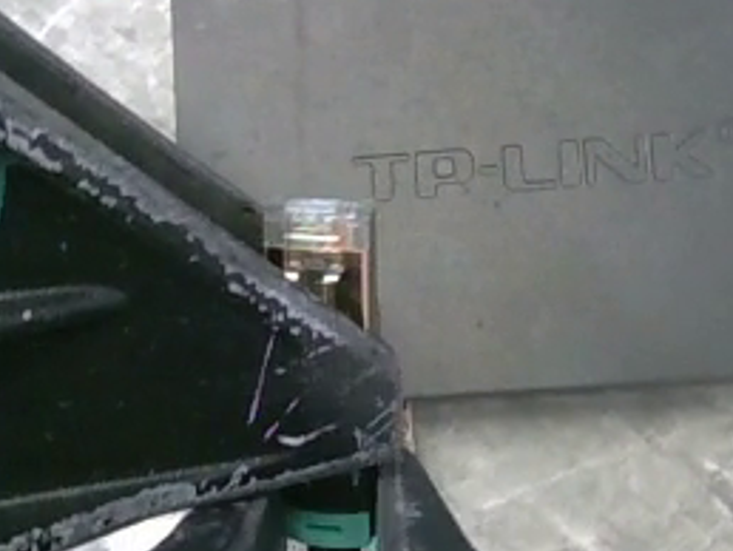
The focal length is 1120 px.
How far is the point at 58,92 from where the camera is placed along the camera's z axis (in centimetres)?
11.7

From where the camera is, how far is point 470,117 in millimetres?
248

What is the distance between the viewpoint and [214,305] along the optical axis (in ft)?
0.359

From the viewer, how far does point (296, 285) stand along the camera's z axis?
123 millimetres

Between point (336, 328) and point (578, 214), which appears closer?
point (336, 328)

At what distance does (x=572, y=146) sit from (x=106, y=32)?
123 millimetres

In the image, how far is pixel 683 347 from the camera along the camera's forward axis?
0.236m

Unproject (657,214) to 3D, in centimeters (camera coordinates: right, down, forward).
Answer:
(6.2, -1.3, 24.1)

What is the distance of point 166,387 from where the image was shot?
0.111 meters

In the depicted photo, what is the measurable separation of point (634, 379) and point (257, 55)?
110mm

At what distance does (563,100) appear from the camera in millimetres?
246

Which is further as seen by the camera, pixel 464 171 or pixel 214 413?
pixel 464 171

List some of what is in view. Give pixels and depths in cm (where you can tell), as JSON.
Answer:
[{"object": "dark flat TP-LINK switch", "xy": [575, 160], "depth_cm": 24.4}, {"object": "green band", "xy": [333, 524]}]

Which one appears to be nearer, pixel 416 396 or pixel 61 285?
pixel 61 285

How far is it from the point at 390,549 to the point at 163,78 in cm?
20.1

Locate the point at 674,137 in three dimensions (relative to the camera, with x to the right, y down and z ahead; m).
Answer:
(0.066, -0.030, 0.243)

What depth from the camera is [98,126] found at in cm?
11.8

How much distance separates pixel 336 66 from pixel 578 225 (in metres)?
0.064
